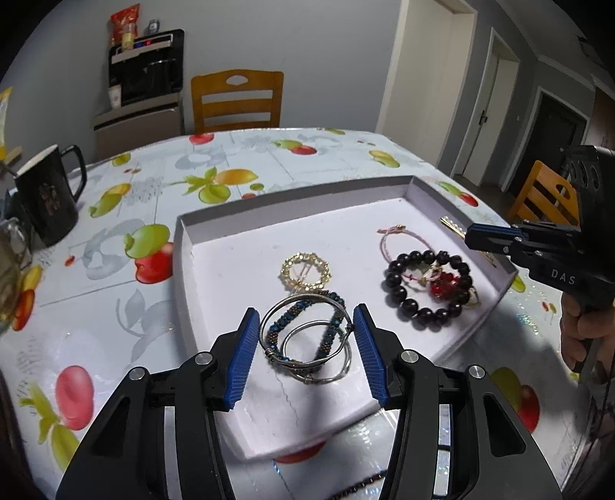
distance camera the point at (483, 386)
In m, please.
It's 0.053 m away.
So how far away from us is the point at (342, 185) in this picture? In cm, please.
Around 24.8 cm.
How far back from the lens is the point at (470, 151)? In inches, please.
The depth is 97.8 in.
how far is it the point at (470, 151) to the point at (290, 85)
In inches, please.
About 109.4 in apart.
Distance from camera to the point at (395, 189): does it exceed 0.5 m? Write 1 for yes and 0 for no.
0
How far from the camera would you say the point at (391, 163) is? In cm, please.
42.1 cm, roughly.
